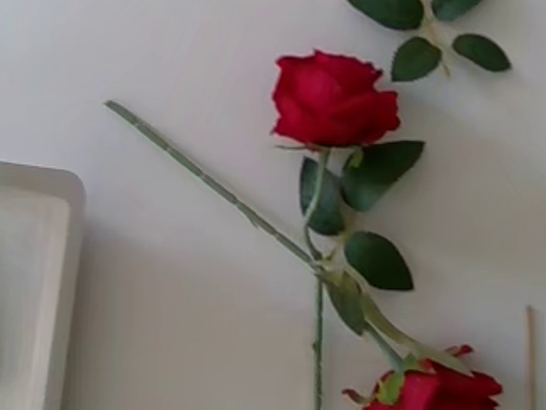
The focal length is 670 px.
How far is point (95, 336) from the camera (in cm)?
48.9
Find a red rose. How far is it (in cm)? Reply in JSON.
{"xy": [321, 99], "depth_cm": 41.5}
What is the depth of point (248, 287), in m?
0.477
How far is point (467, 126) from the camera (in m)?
0.464
